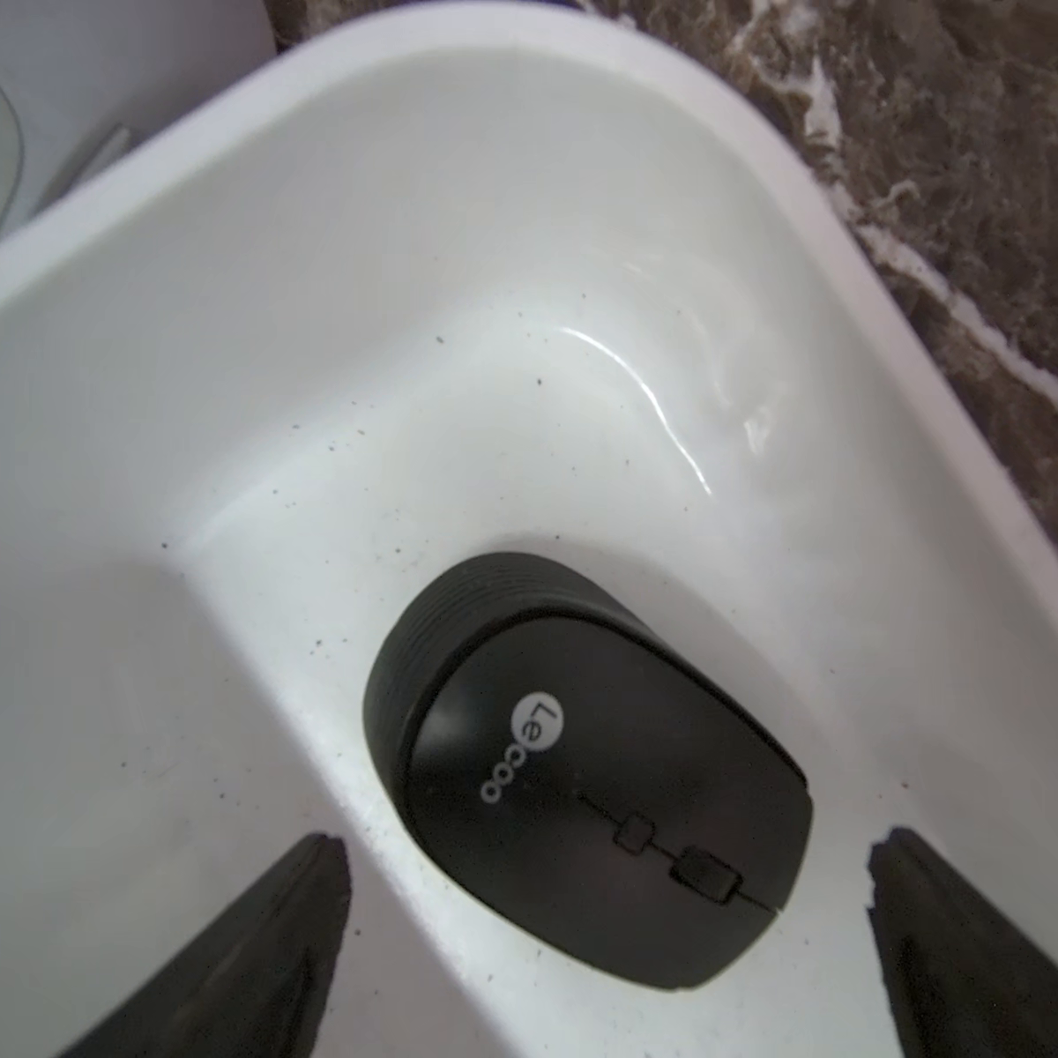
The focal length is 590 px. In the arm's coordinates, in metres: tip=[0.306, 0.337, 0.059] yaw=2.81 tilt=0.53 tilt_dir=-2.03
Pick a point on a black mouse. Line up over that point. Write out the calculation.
Black mouse: at (586, 784)
Going straight down, the gripper lands at: (598, 823)
Error right in the image ≈ -0.002 m
Error up in the image ≈ 0.007 m
Image right, in the arm's axes = (cos(yaw), sin(yaw)) = (cos(2.81), sin(2.81)) = (-0.946, 0.326)
Image up, in the arm's axes = (-sin(yaw), cos(yaw)) = (-0.326, -0.946)
Move = error right × image right + error up × image up = -0.002 × (-0.946, 0.326) + 0.007 × (-0.326, -0.946) = (0.000, -0.007) m
Goal = tip + move = (0.306, 0.337) + (0.000, -0.007) = (0.306, 0.330) m
Length of the move = √(0.000² + (-0.007)²) = 0.007 m
Lined up to begin with (within 0.02 m)? 0.007 < 0.02, so yes
